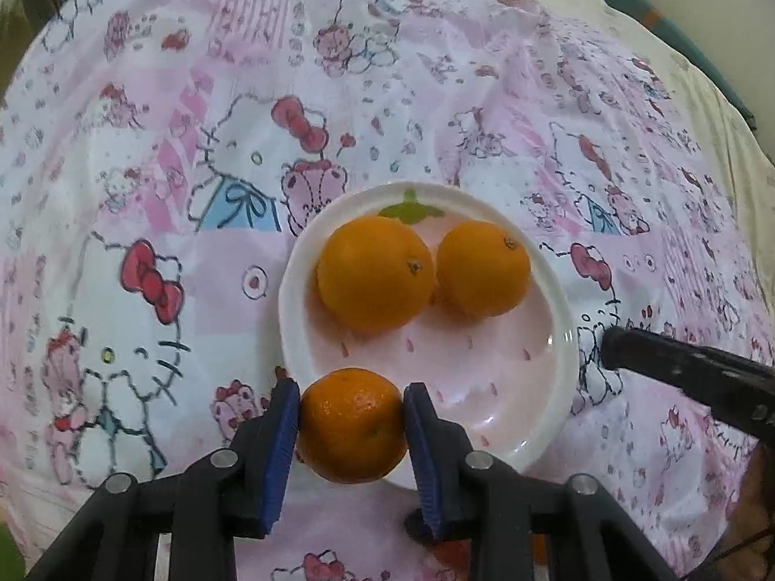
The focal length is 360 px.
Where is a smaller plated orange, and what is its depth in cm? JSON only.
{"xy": [484, 268], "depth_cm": 19.6}
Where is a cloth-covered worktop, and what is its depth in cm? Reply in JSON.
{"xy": [114, 218], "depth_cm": 17.0}
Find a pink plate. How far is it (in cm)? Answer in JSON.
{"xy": [553, 405], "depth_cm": 19.8}
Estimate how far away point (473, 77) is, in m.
0.317
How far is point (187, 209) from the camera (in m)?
0.199
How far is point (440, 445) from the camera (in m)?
0.086
